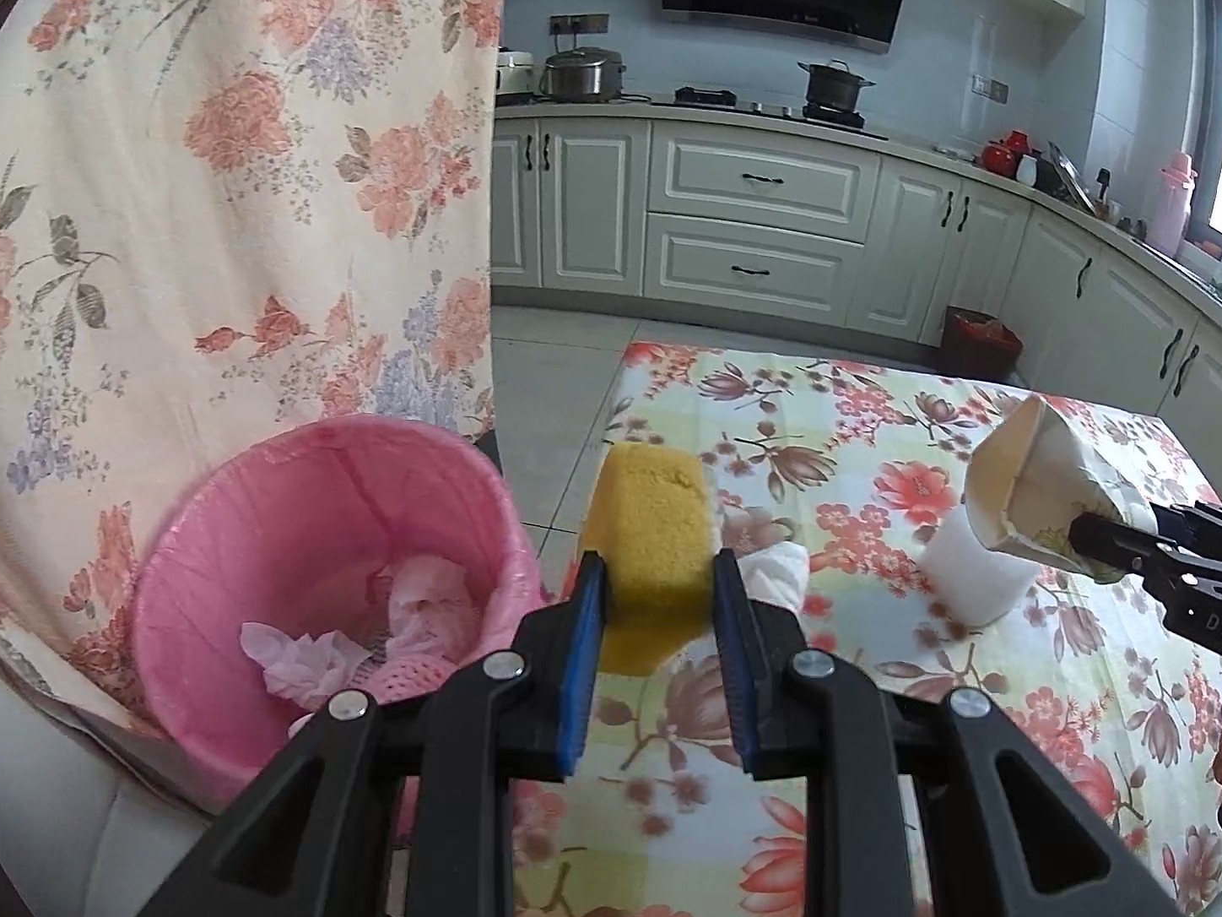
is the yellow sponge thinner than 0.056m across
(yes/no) yes
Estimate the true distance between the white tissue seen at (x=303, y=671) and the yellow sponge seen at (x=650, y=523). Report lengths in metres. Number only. 0.333
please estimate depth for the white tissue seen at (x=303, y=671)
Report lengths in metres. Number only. 0.283
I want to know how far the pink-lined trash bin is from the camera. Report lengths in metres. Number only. 0.302
